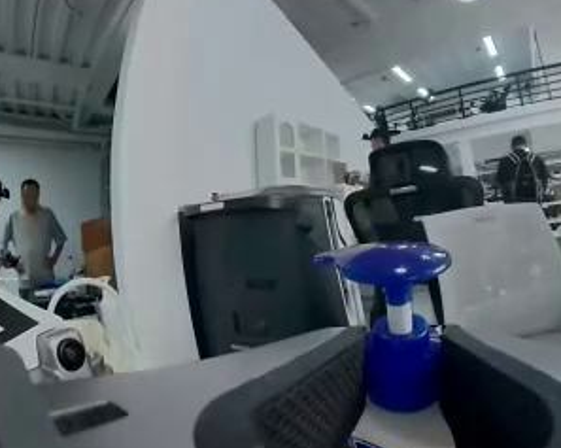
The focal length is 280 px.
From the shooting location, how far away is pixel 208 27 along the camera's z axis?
7.350ft

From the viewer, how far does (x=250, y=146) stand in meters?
2.550

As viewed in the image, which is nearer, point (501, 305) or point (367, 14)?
point (501, 305)

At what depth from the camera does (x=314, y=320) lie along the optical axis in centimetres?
109.6

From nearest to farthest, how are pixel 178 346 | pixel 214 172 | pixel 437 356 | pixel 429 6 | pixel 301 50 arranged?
pixel 437 356
pixel 178 346
pixel 214 172
pixel 301 50
pixel 429 6

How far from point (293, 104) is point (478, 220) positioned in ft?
8.315

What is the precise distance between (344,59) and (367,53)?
1.854 feet

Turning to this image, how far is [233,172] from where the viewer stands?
2.428 metres

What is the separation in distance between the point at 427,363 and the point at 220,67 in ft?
8.805

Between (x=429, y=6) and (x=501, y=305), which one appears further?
(x=429, y=6)

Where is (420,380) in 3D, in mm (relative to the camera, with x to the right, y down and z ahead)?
(42, 55, 84)

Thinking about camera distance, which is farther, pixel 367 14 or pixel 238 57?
pixel 367 14

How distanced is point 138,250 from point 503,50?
22.809 feet

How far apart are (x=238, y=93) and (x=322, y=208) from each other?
1.734 m

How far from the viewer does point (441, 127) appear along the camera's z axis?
4.642m

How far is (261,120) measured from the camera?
2.568 m

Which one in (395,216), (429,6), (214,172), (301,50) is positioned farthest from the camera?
(429,6)

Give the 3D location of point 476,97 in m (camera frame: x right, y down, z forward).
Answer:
(3.674, -2.522, 4.317)

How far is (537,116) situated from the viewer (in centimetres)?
337.4

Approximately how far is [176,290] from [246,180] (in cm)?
142.1

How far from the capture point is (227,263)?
3.824ft

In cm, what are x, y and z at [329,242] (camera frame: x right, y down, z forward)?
(20.3, 8.2, 122.5)

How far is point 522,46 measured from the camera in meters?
3.743
